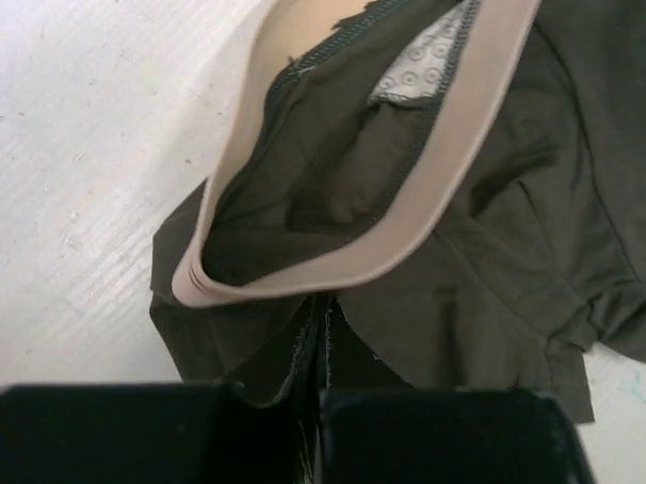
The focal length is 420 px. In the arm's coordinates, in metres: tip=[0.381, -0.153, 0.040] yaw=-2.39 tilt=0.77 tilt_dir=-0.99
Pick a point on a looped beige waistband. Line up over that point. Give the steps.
Looped beige waistband: pixel (448, 175)
Where the gripper would land: (316, 282)
Gap right in the picture ~ 0.049 m
Gap up in the picture ~ 0.046 m
Picture right, in the arm's axes = (cos(yaw), sin(yaw)) = (cos(-2.39), sin(-2.39)) = (-0.731, -0.683)
Picture up, in the arm's axes = (-sin(yaw), cos(yaw)) = (0.683, -0.731)
Move = gap right * picture right + gap up * picture up = 0.049 * (-0.731, -0.683) + 0.046 * (0.683, -0.731) = (-0.004, -0.067) m
Goal = tip + move = (0.381, -0.153) + (-0.004, -0.067) = (0.377, -0.220) m
Length of the move = sqrt((-0.004)**2 + (-0.067)**2) = 0.067 m
Lined up already (within 0.02 m)? 0.067 >= 0.02, so no
